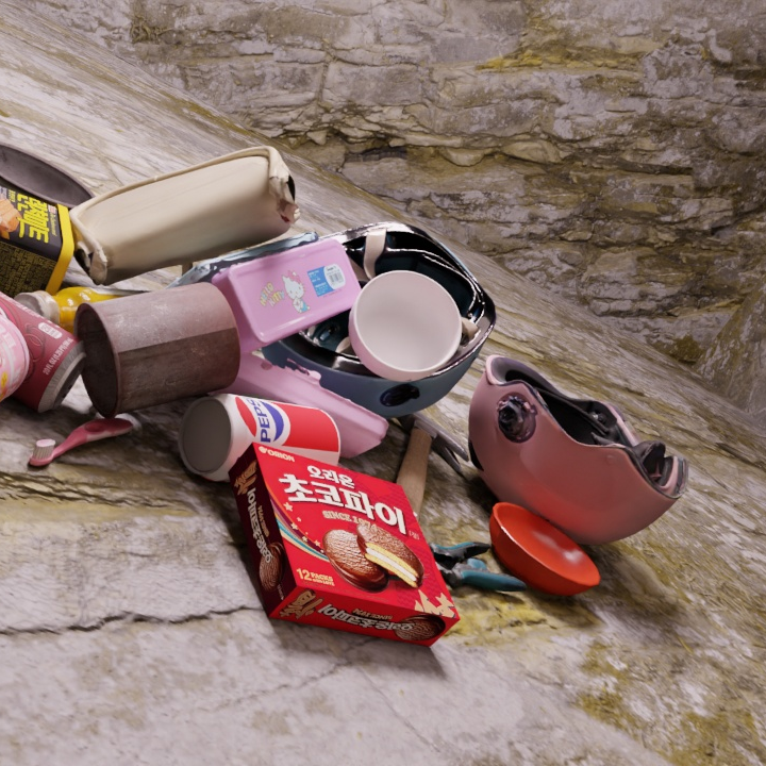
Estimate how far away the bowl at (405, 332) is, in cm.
93.2
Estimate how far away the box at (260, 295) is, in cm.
90.2
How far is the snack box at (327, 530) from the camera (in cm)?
73.2
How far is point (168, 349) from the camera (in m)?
0.724
